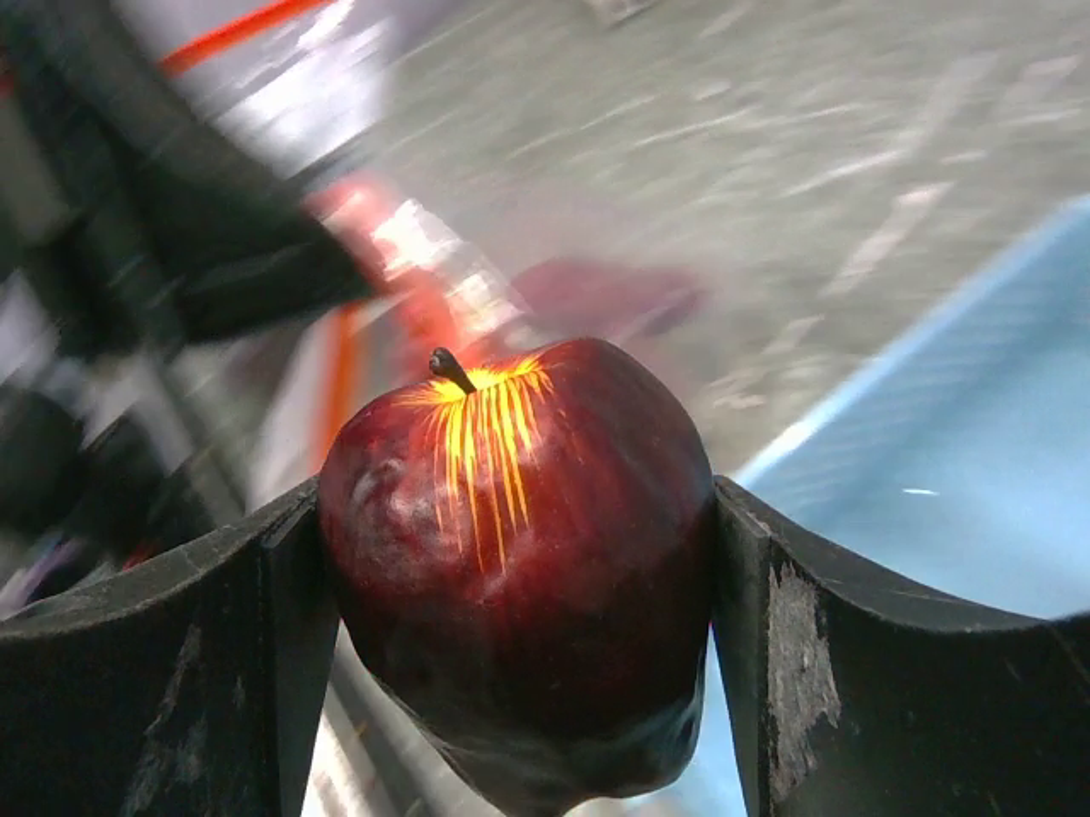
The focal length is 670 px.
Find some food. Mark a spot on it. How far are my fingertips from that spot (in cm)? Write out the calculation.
Where the fingertips would meet: at (543, 479), depth ≈ 14.9 cm
Food: at (516, 509), depth ≈ 9.9 cm
Forward = object depth − fingertip depth = 9.9 − 14.9 = -5.0 cm
Right of the fingertips ≈ -0.3 cm
Down from the fingertips ≈ -0.1 cm
Distance = √(forward² + right² + down²) = √((-5.0)² + (-0.3)² + (-0.1)²) = 5.0 cm
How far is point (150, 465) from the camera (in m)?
0.46
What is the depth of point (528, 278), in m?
0.46
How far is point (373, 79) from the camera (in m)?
0.41
